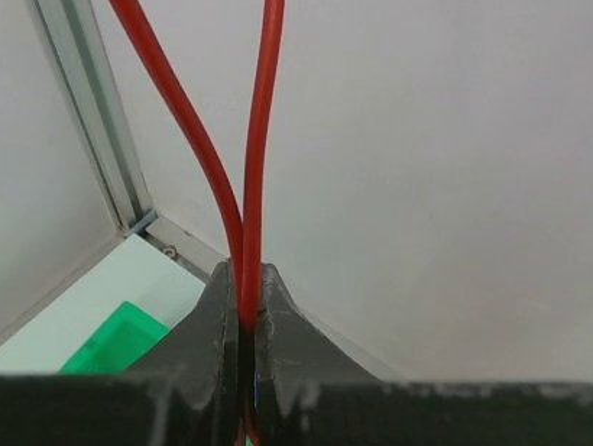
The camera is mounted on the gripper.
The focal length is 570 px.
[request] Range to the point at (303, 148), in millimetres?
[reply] The point at (303, 148) appears at a camera distance of 317mm.
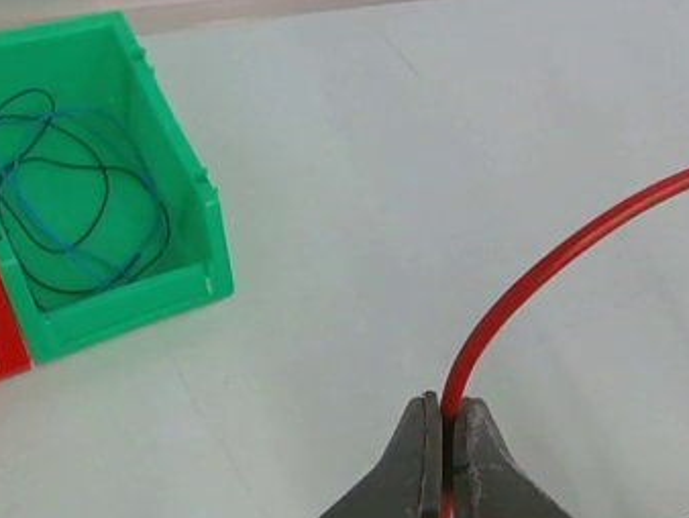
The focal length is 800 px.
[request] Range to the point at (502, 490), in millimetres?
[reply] The point at (502, 490) appears at a camera distance of 92mm.
